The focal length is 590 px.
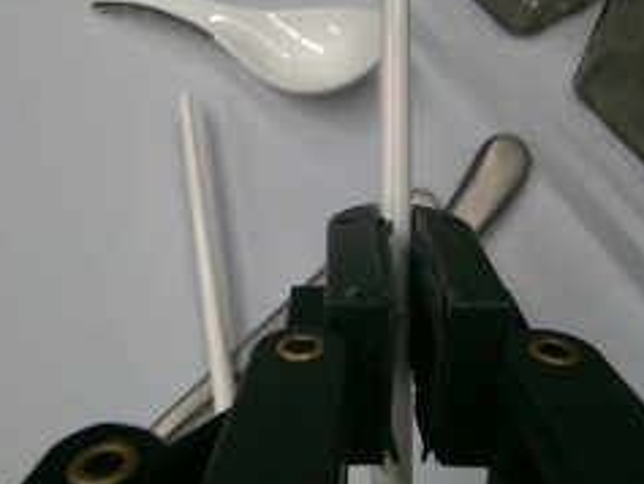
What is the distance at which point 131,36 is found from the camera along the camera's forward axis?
240 mm

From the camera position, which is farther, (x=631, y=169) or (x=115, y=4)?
(x=115, y=4)

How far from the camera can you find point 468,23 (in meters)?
0.224

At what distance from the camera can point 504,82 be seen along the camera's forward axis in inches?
8.26

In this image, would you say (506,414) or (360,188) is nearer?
(506,414)

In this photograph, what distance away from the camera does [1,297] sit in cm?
19.5

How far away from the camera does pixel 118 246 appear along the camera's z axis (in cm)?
19.8

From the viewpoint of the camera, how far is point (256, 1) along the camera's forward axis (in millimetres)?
241

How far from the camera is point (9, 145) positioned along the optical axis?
22.2cm

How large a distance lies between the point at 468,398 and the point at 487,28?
7.24 inches

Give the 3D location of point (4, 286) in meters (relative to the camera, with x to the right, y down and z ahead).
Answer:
(-0.104, 0.015, 0.196)

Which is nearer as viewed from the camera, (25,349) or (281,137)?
(25,349)

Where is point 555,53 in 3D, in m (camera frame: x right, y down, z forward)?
(0.087, -0.070, 0.213)

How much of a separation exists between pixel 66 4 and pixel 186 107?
9.3 cm

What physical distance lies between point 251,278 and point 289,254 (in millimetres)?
14

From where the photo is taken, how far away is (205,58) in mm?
230

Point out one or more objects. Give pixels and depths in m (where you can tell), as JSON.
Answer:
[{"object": "forks", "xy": [487, 178], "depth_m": 0.190}, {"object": "chopstick", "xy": [392, 88]}]

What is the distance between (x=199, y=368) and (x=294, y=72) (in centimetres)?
11.2
